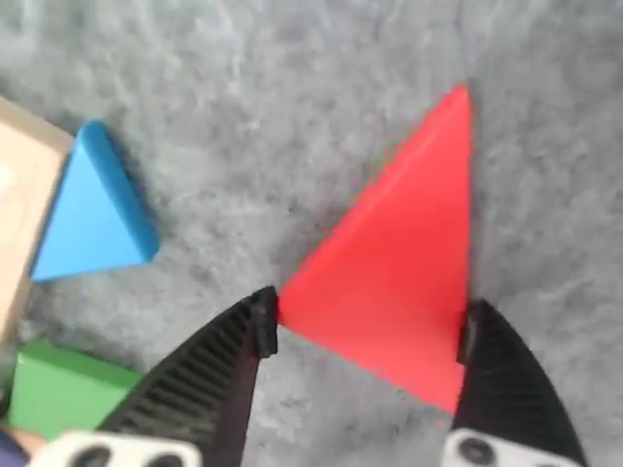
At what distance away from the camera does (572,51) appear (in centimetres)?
8.8

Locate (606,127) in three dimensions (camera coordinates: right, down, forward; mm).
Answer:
(64, -21, 94)

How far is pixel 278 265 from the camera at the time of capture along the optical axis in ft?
0.376

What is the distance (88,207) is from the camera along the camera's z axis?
0.101 m

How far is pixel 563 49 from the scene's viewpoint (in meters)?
0.088

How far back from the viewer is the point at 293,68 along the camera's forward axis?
92mm

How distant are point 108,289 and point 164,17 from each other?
0.238ft

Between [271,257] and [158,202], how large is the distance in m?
0.031

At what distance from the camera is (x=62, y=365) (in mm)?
125

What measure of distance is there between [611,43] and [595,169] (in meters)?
0.027

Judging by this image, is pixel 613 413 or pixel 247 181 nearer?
pixel 247 181

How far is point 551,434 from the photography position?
77mm

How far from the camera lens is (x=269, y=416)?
141 millimetres

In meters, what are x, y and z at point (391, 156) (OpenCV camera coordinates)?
(0.019, -0.016, 0.100)

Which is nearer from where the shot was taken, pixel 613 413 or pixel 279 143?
pixel 279 143

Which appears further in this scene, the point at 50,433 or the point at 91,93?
the point at 50,433

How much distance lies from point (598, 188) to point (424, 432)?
88 mm

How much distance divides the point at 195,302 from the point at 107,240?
2.9 centimetres

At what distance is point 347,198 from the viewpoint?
10.5cm

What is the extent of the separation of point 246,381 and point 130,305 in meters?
0.045

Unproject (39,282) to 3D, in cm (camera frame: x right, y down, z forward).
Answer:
(-7.4, 1.5, 12.3)
